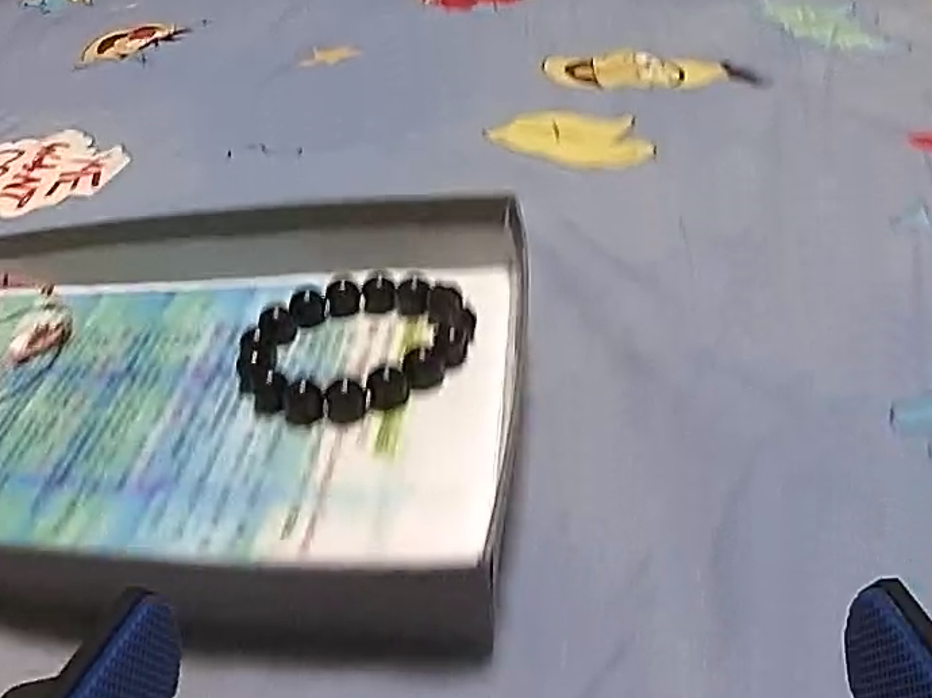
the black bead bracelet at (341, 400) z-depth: 27.8 cm
